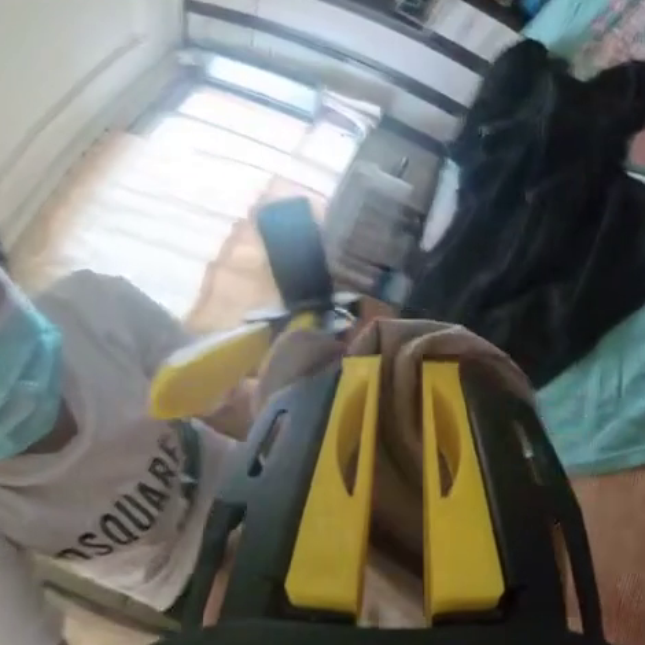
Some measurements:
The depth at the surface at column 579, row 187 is 434 mm.
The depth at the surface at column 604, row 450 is 350 mm.
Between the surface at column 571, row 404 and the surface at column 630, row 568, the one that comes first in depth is the surface at column 630, row 568.
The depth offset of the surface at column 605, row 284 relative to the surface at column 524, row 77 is -352 mm.
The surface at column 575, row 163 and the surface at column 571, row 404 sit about 345 mm from each other.
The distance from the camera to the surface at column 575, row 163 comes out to 459 mm.
